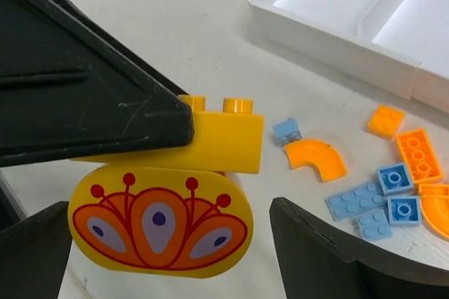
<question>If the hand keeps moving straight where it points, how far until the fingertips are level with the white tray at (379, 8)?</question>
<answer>To be level with the white tray, the gripper must still advance 13.6 centimetres.</answer>
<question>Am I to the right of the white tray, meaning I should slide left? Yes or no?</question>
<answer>No.</answer>
